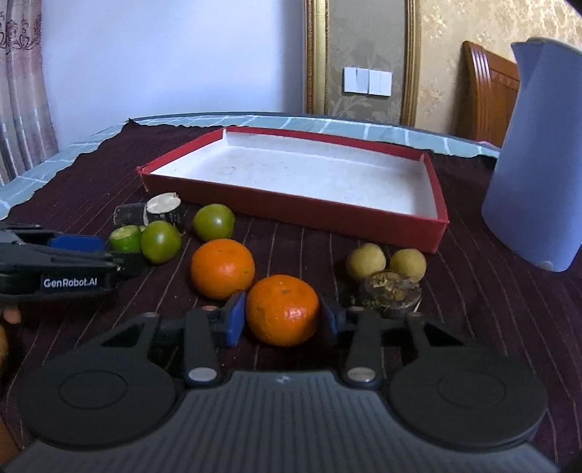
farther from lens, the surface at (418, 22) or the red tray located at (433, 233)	the surface at (418, 22)
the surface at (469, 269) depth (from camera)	0.19m
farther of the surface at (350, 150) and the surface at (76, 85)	the surface at (76, 85)
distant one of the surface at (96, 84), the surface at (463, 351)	the surface at (96, 84)
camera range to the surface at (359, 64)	0.78m
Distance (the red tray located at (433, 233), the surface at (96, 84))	1.35m
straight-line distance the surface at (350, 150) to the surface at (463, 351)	0.35m
